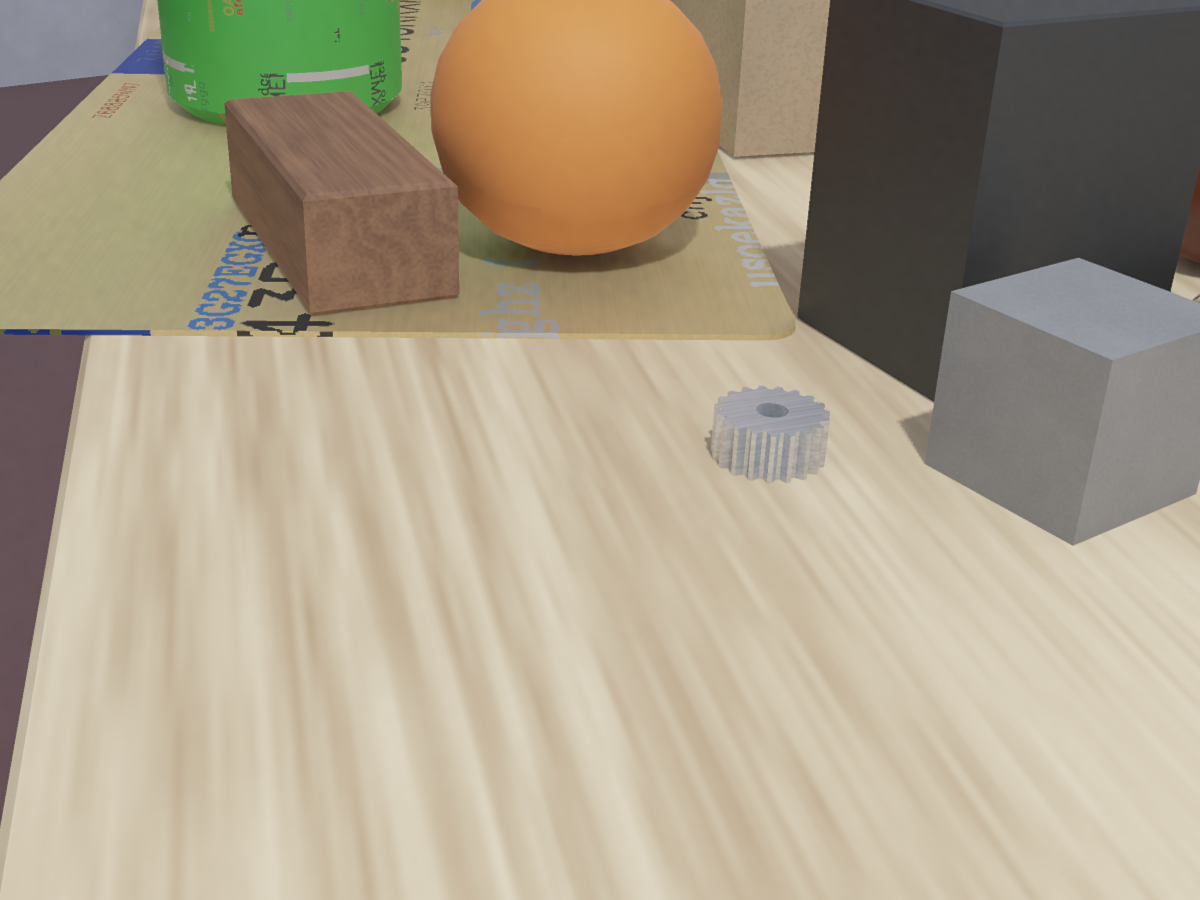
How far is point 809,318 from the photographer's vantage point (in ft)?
1.230

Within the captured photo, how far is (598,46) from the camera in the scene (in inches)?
14.44

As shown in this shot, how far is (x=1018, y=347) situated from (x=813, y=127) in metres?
0.250

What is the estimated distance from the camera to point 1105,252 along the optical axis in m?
0.338

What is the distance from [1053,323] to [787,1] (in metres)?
0.246

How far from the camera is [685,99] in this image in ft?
1.237

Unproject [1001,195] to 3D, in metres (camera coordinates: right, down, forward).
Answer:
(0.087, -0.055, 0.314)

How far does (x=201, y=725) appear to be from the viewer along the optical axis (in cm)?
22.5

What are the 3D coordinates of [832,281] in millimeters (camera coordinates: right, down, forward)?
(58, -42, 363)

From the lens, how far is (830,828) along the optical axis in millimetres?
209

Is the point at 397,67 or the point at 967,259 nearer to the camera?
the point at 967,259

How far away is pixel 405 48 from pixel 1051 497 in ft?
1.449

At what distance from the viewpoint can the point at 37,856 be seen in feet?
0.652

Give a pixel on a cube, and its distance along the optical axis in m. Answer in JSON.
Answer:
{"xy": [1070, 397], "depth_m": 0.273}

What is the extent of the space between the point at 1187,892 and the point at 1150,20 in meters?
0.195

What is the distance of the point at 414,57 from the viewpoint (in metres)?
0.628

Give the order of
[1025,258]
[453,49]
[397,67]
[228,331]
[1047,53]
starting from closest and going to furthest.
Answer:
[1047,53], [1025,258], [228,331], [453,49], [397,67]

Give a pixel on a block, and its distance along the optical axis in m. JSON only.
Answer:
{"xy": [343, 202], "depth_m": 0.356}

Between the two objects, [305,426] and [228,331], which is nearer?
[305,426]
